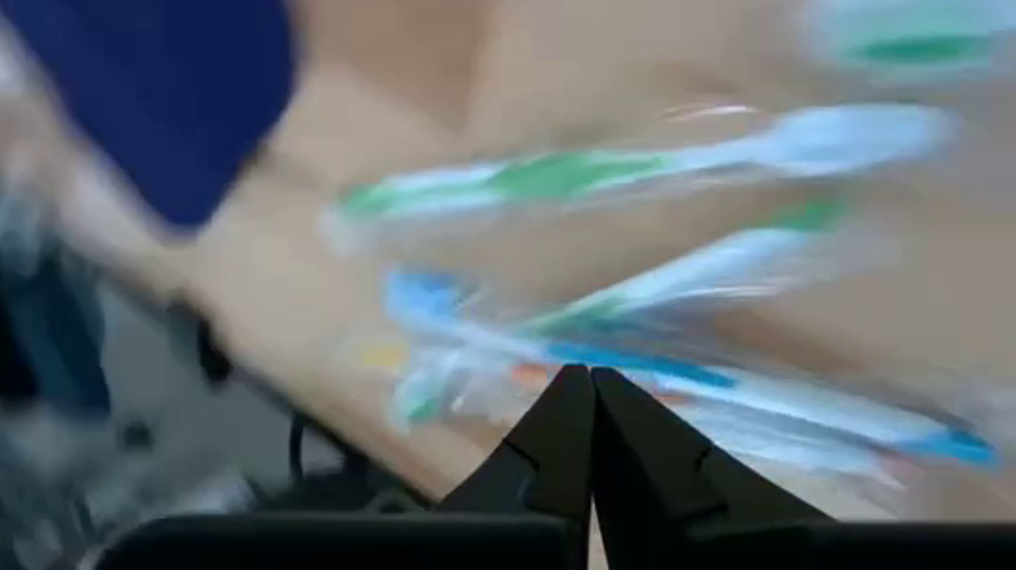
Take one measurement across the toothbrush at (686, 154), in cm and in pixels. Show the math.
True size ≈ 17.0 cm
Edge pixels: (368, 186), (950, 128)
Apparent size = √((950 − 368)² + (186 − 128)²) = 585 px
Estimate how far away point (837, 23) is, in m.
0.126
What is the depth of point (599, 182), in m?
0.172
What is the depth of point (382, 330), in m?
0.256
